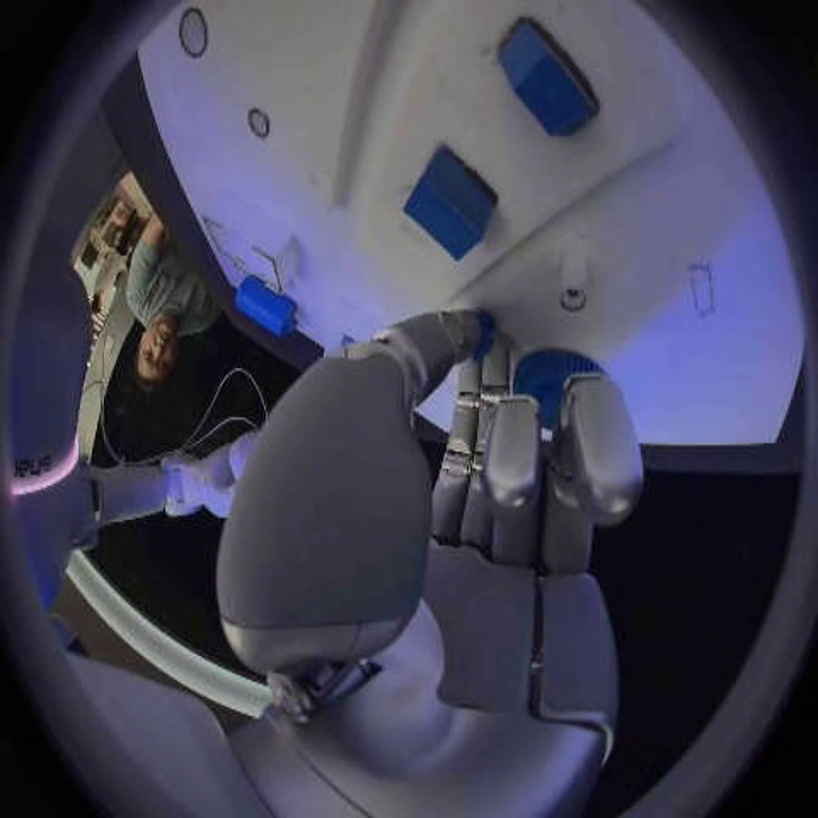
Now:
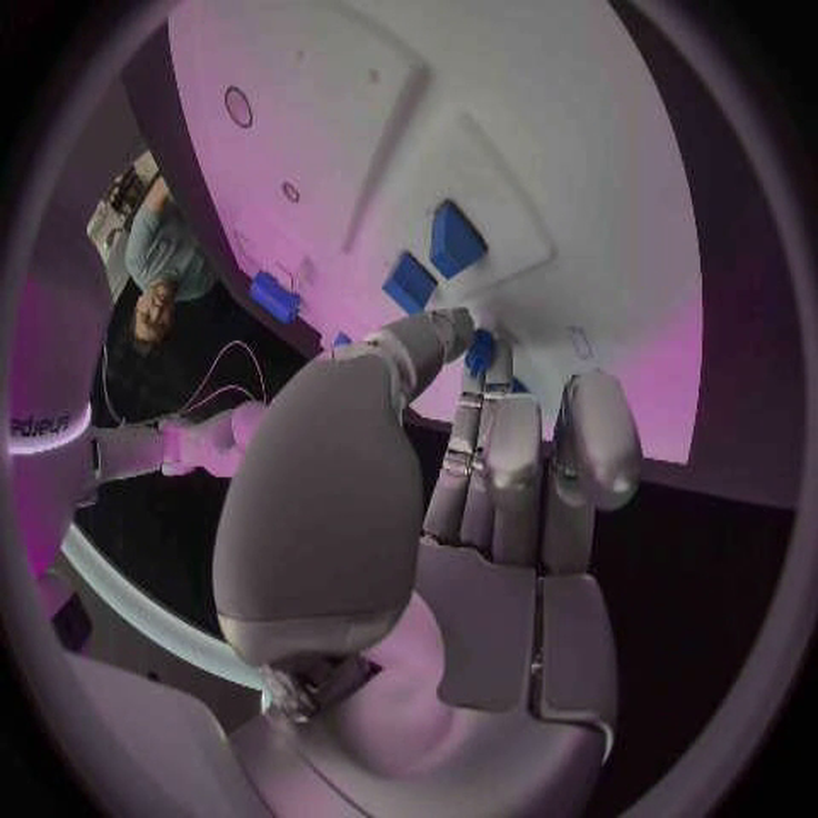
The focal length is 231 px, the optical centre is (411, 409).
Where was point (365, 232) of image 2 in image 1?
[370, 154]
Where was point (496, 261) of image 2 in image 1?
[607, 146]
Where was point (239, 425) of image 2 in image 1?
[238, 458]
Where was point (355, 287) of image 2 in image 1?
[358, 262]
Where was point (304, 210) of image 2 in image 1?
[279, 148]
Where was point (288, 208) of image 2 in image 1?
[259, 153]
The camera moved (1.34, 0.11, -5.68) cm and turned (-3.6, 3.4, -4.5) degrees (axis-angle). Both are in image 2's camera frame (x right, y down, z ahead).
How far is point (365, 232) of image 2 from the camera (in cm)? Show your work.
Match in image 1: (370, 154)
Lens distortion: too large to triangulate
Estimated depth: about 11.4 cm
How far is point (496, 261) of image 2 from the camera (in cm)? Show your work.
Match in image 1: (607, 146)
Lens distortion: too large to triangulate
Estimated depth: about 8.4 cm
